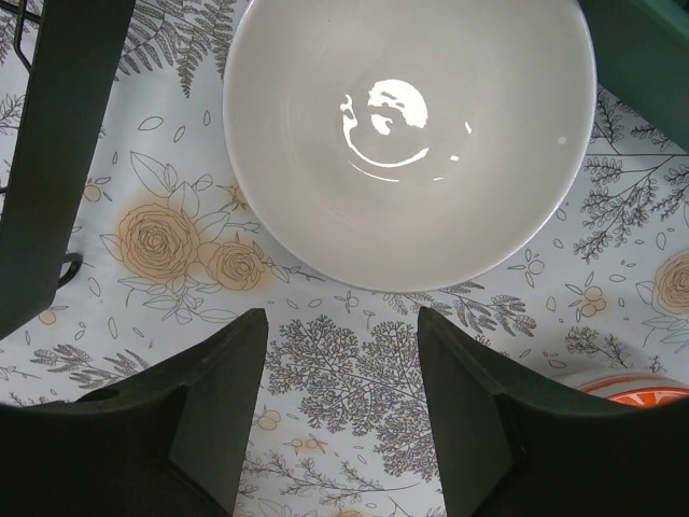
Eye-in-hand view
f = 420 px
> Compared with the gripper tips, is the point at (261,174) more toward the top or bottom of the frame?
Top.
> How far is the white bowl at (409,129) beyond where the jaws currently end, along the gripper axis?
About 9.1 centimetres.
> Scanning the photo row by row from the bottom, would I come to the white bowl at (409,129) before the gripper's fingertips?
No.
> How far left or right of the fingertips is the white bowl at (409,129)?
3.1 centimetres right.
